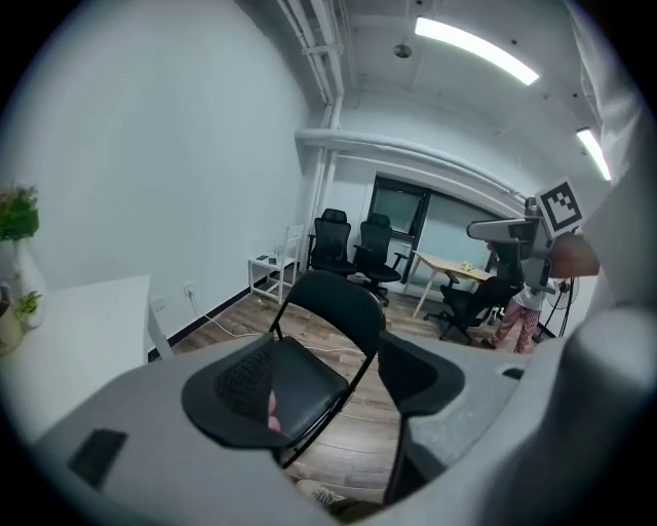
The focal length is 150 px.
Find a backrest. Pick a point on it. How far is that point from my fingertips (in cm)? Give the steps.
Where the fingertips would meet: pixel (338, 330), depth ~ 11.0 cm
Backrest: pixel (332, 227), depth ~ 214.9 cm
Ahead = object depth - fingertip depth = 214.9 - 11.0 = 203.9 cm
Right of the fingertips ~ 5.5 cm
Down from the fingertips ~ -50.9 cm
Total distance = sqrt(ahead**2 + right**2 + down**2) = sqrt(203.9**2 + 5.5**2 + (-50.9)**2) = 210.2 cm
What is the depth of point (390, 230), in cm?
223.8
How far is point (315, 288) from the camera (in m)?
0.643
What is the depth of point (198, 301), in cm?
100.8
